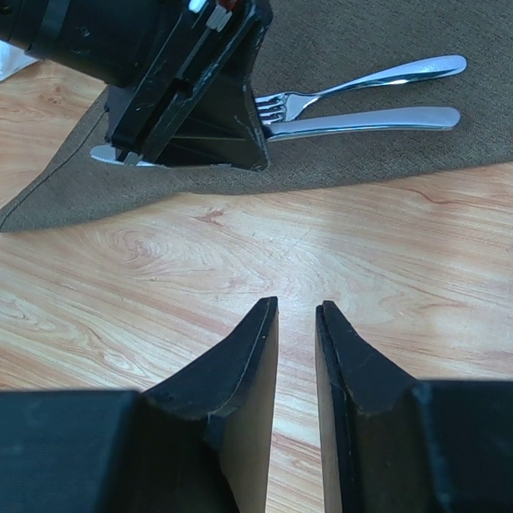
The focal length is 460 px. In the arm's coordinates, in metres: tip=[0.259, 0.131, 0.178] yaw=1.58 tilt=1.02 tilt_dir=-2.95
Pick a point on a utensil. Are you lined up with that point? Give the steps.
Utensil: at (411, 118)
Going straight down, the gripper lands at: (369, 307)
Error right in the picture ≈ 0.033 m
Error up in the picture ≈ 0.121 m
Picture right, in the arm's axes = (cos(yaw), sin(yaw)) = (cos(1.58), sin(1.58)) = (-0.009, 1.000)
Picture up, in the arm's axes = (-sin(yaw), cos(yaw)) = (-1.000, -0.009)
Move = error right · picture right + error up · picture up = 0.033 · (-0.009, 1.000) + 0.121 · (-1.000, -0.009) = (-0.121, 0.032) m
Goal = tip + move = (0.259, 0.131) + (-0.121, 0.032) = (0.138, 0.163) m
Distance to move = √((-0.121)² + 0.032²) = 0.125 m
Lined up (within 0.02 m)? 0.125 ≥ 0.02, so no
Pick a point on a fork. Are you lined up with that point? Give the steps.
Fork: at (281, 105)
Going straight down, the gripper lands at: (369, 307)
Error right in the picture ≈ -0.058 m
Error up in the picture ≈ 0.145 m
Picture right, in the arm's axes = (cos(yaw), sin(yaw)) = (cos(1.58), sin(1.58)) = (-0.009, 1.000)
Picture up, in the arm's axes = (-sin(yaw), cos(yaw)) = (-1.000, -0.009)
Move = error right · picture right + error up · picture up = -0.058 · (-0.009, 1.000) + 0.145 · (-1.000, -0.009) = (-0.144, -0.059) m
Goal = tip + move = (0.259, 0.131) + (-0.144, -0.059) = (0.115, 0.072) m
Distance to move = √((-0.144)² + (-0.059)²) = 0.156 m
Lined up (within 0.02 m)? 0.156 ≥ 0.02, so no
